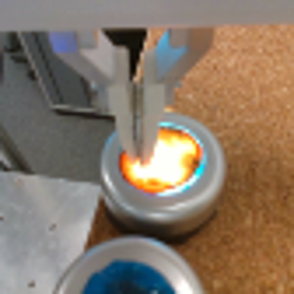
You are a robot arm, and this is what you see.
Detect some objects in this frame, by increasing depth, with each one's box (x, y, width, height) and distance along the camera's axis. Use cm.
1. silver metal round container: [56, 238, 147, 56]; 16.1 cm
2. silver metal round container: [102, 112, 122, 126]; 17.6 cm
3. gray metal plate: [0, 172, 102, 122]; 68.0 cm

